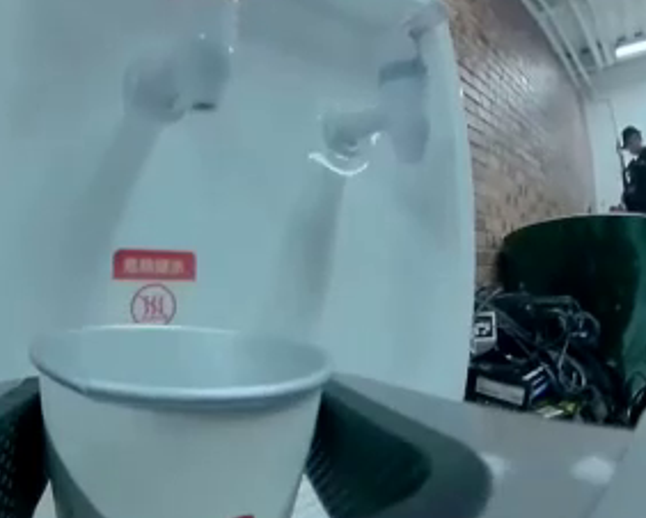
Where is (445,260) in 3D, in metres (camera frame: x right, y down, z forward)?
(0.077, 0.001, 0.229)

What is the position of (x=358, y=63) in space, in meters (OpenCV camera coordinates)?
(0.025, -0.104, 0.177)

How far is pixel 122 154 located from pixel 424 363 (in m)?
0.207

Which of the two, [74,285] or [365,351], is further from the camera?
[365,351]

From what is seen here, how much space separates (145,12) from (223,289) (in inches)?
4.34

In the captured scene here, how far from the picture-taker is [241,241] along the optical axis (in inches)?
5.47

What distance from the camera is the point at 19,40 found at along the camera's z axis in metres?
0.062

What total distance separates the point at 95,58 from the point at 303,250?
0.119 metres

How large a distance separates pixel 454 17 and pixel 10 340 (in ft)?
5.442

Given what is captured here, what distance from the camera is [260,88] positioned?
0.453ft

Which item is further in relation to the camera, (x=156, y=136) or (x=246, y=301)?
(x=246, y=301)

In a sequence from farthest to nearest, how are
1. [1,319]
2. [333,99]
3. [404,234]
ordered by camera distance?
[404,234] > [333,99] > [1,319]

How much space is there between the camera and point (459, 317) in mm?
233

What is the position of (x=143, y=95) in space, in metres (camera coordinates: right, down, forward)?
(-0.057, -0.055, 0.096)

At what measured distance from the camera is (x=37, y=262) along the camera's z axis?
0.258 feet

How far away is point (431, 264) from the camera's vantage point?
0.228 meters

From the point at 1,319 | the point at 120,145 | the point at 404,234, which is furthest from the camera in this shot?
the point at 404,234

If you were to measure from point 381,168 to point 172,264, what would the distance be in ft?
0.433

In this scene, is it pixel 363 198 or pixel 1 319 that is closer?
pixel 1 319

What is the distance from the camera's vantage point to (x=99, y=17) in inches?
3.10

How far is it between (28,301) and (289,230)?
110mm

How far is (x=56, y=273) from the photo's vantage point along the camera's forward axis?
8.4cm

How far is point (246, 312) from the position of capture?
0.471 feet
